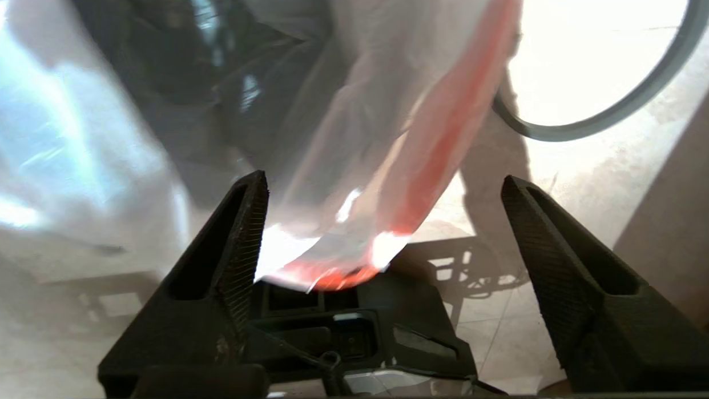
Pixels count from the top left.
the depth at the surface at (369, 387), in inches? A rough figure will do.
Close to 15 in.
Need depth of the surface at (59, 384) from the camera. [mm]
It's roughly 802 mm from the lens.
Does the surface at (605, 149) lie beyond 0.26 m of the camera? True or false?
True
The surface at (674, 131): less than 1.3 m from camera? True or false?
True
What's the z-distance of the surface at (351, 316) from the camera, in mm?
It's roughly 440 mm from the lens.
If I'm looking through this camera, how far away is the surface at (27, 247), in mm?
It's 563 mm away.
